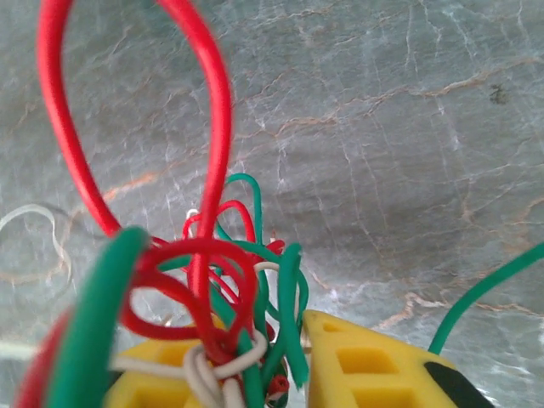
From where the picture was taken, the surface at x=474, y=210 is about 134 mm away.
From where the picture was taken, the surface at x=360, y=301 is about 151 mm away.
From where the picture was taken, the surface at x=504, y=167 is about 130 mm away.
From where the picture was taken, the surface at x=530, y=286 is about 126 mm away.
